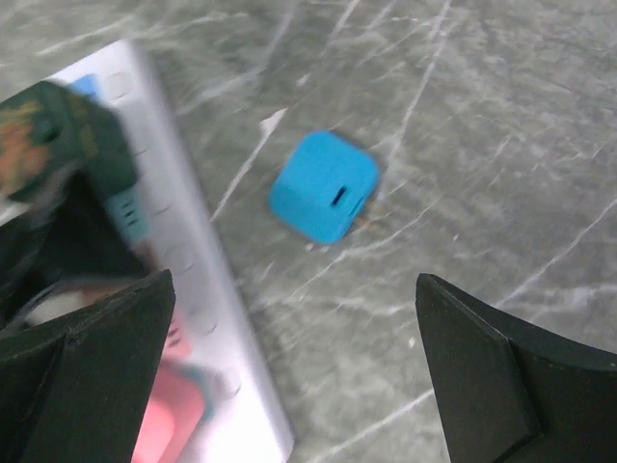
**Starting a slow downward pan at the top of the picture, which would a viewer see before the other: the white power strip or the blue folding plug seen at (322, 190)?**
the blue folding plug

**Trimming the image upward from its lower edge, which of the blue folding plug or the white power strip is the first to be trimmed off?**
the white power strip

